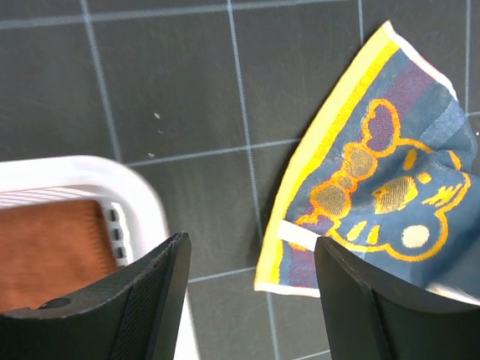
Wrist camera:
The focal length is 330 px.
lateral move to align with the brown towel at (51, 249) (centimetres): left: 14.8
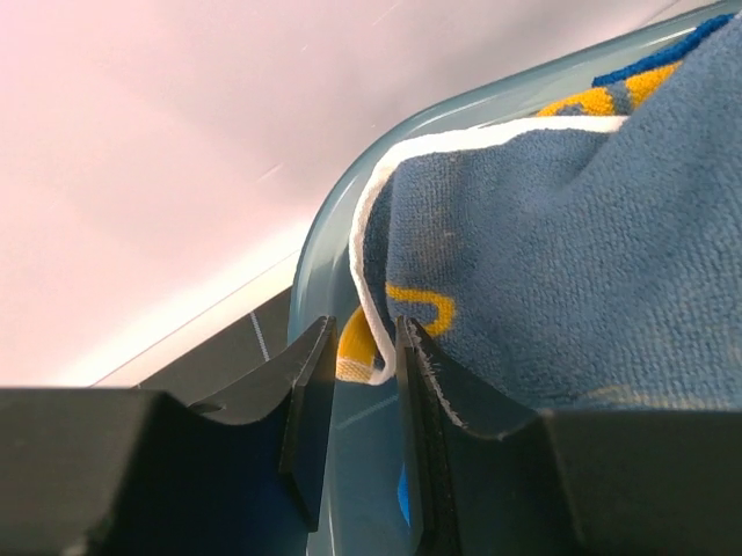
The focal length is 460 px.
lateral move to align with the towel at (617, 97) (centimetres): right: 7.0
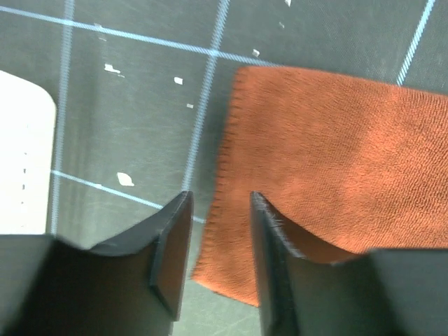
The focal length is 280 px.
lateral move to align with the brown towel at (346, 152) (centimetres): right: 6.8
